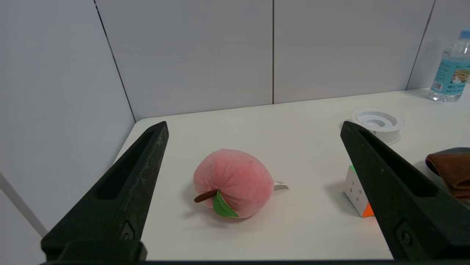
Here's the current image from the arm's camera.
the pink peach, width Answer: Approx. 11.0 cm.
